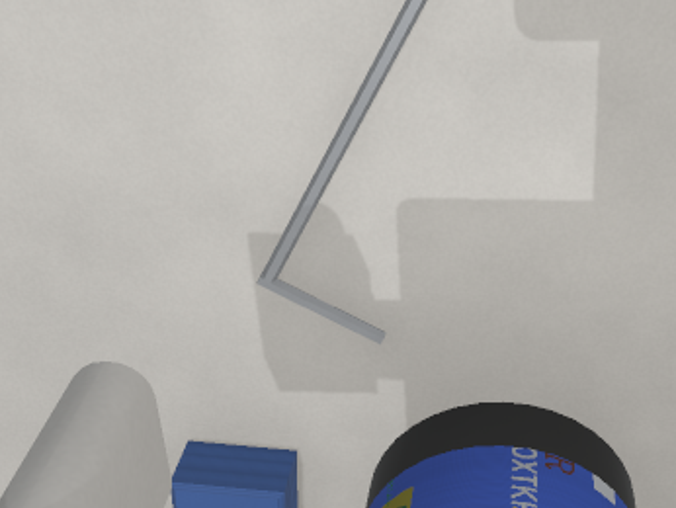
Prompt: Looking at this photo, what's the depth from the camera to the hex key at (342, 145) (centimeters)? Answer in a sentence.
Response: The distance between the lens and the hex key at (342, 145) is 19.6 centimeters.

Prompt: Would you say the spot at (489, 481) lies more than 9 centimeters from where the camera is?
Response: Yes

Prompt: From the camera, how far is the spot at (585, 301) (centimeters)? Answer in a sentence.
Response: The camera sees the spot at (585, 301) at a depth of 20.6 centimeters.

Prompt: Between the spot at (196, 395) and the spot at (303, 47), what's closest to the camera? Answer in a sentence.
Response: Out of the spot at (196, 395) and the spot at (303, 47), closest to the camera is the spot at (303, 47).

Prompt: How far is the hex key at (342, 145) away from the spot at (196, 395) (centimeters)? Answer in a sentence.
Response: The 3D distance between the hex key at (342, 145) and the spot at (196, 395) comes to 7.0 centimeters.

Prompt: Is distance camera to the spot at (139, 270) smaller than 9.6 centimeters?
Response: No

